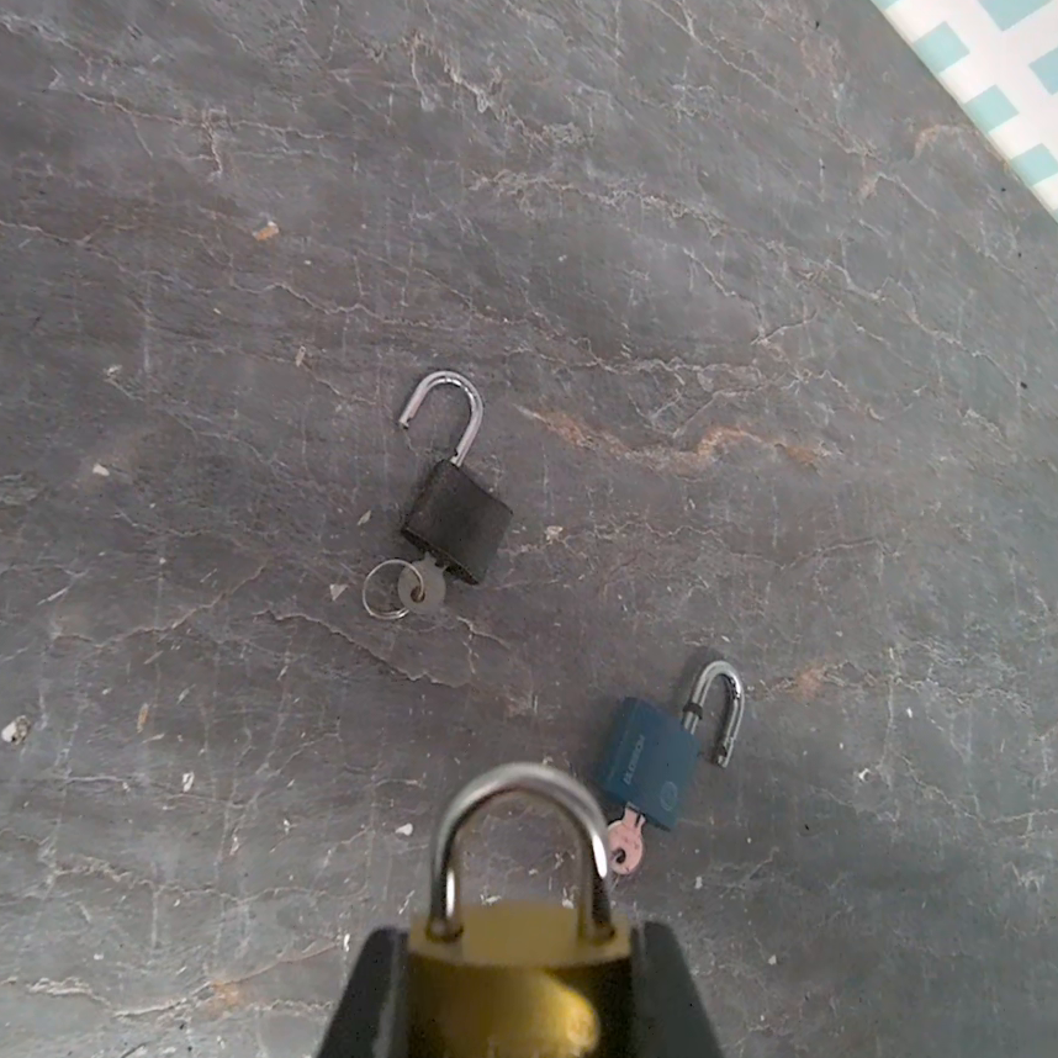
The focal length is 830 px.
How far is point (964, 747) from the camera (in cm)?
44.1
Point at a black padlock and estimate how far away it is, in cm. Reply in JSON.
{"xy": [460, 520], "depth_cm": 28.4}
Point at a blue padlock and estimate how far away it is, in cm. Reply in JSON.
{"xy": [650, 746], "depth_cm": 31.0}
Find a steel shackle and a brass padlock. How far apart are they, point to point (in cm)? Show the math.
Steel shackle: pixel (444, 926), depth ~ 8.9 cm
Brass padlock: pixel (518, 968), depth ~ 8.3 cm
Gap across the image ~ 0.8 cm
Depth gap = 8.9 - 8.3 = 0.6 cm
Distance = sqrt(gap across the image**2 + depth gap**2) = sqrt(0.8**2 + 0.6**2) = 1.0 cm
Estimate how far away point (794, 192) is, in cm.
42.4
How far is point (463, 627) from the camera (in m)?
0.29
